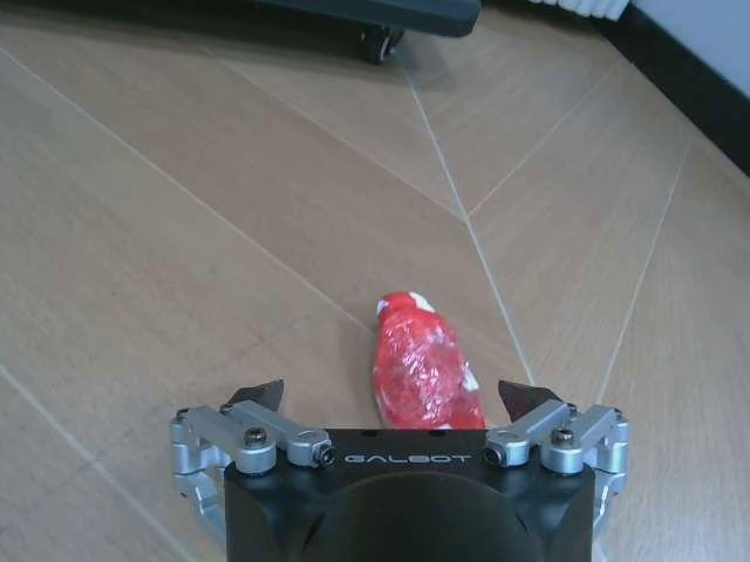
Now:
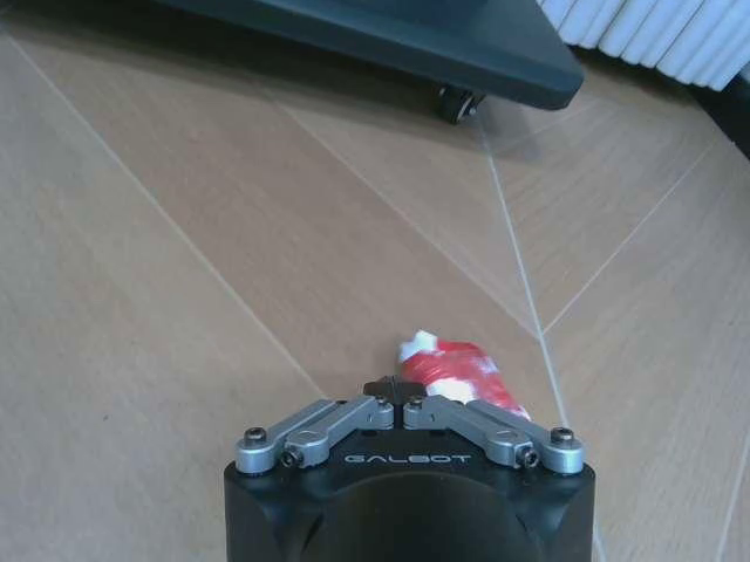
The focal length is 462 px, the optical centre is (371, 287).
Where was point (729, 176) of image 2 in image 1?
[628, 91]
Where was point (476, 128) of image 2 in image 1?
[398, 66]
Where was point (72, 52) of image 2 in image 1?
[20, 27]
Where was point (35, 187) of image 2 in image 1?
[17, 137]
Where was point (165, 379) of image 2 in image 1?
[160, 266]
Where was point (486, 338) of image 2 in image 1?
[421, 223]
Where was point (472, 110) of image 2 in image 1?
[392, 50]
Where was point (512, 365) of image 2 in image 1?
[444, 240]
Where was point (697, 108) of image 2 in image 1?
[600, 38]
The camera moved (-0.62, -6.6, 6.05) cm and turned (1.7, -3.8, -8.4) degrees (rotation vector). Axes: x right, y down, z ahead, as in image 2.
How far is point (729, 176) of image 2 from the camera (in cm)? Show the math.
Same point in image 1: (628, 91)
Lens distortion: small
Corrected for the turn = (628, 91) rotated by (-1.7, 3.8, 8.4) degrees = (693, 142)
Disparity in x = 693 - 729 = -36 px
Pixels from centre = 693 - 371 = 322 px
Depth = (focal length * move right - pixels from centre * move ahead) / disparity = (462 * (-0.62) - 322 * 6.05) / (-36) = (-286.44 - 1948.1) / (-36) = -2234.54 / (-36) = 62.1 cm
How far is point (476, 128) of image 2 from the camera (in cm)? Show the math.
Same point in image 1: (398, 66)
Lens distortion: small
Corrected for the turn = (398, 66) rotated by (-1.7, 3.8, 8.4) degrees = (459, 89)
Disparity in y = 89 - 128 = -39 px
Pixels from centre = 89 - 287 = -198 px
Depth = (focal length * move down - pixels from centre * move ahead) / disparity = (462 * (-6.6) - (-198) * 6.05) / (-39) = (-3049.2 - (-1197.9)) / (-39) = -1851.3 / (-39) = 47.5 cm
